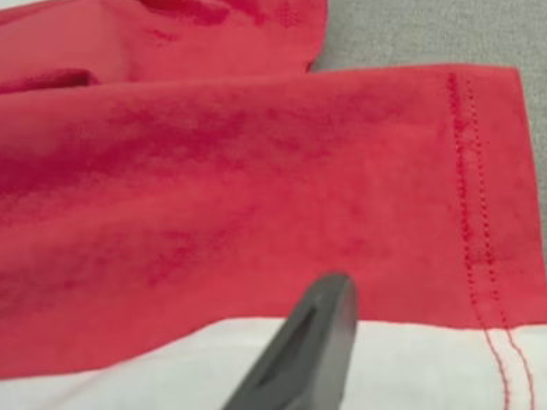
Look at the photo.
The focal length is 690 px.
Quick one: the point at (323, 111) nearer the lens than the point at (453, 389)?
No
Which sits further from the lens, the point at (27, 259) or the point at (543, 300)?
point at (27, 259)
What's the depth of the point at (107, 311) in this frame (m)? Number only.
0.159
